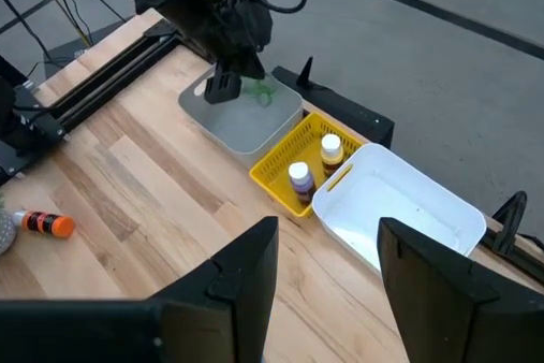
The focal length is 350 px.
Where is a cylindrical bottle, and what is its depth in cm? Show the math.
Pixel: (49, 223)
Endpoints: (12, 217), (73, 228)
Apparent size = sqrt((73 - 12)^2 + (228 - 217)^2) = 62 px
Actual size: about 10.9 cm
Depth = focal length * actual size / apparent size = 350 * 10.9 / 62 = 61.5 cm
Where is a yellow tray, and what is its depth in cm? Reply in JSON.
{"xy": [297, 148], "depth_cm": 59.2}
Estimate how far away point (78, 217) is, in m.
0.607
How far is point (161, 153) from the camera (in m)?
0.650
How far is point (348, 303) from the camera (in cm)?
48.3
